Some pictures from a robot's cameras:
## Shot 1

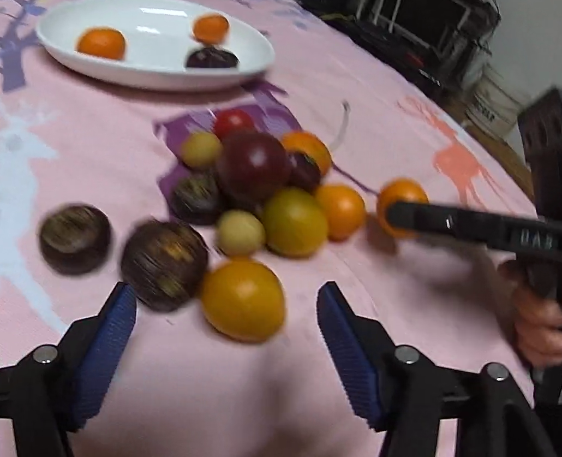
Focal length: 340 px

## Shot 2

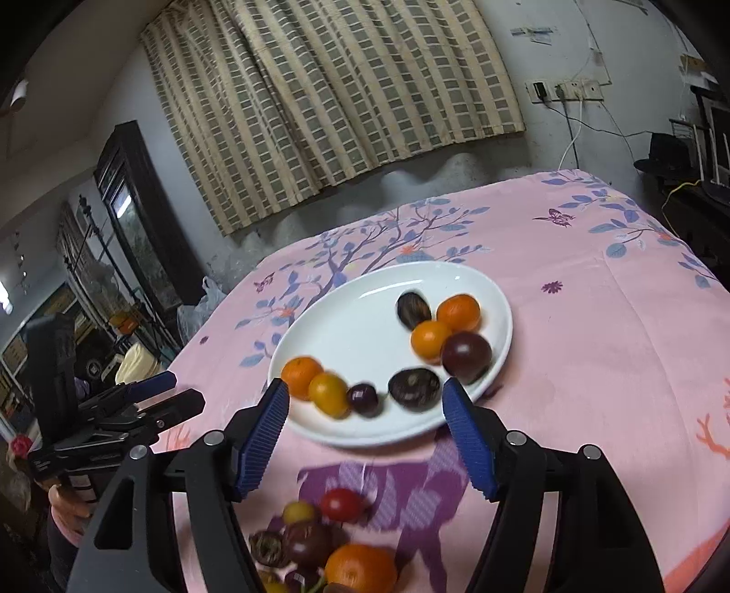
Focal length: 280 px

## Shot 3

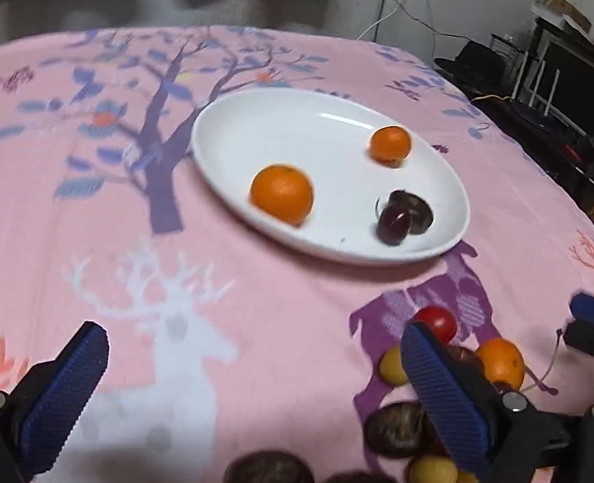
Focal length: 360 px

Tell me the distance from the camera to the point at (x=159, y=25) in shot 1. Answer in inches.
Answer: Approx. 13.5 inches.
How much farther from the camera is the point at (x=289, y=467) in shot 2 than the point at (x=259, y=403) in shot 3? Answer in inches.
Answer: 1.6 inches.
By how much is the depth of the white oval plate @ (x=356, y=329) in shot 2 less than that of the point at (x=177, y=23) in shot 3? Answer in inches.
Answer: 21.9 inches.
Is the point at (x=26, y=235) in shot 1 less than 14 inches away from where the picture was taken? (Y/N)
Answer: Y.
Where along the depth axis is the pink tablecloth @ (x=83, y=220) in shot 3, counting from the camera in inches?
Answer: Approx. 9.0 inches.
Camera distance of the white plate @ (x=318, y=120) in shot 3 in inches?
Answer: Approx. 15.3 inches.
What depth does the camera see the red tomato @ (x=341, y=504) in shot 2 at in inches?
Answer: Approx. 6.2 inches.
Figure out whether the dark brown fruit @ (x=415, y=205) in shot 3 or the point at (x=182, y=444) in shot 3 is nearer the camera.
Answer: The point at (x=182, y=444) in shot 3.
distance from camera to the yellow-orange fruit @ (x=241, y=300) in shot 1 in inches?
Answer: Approx. 5.3 inches.
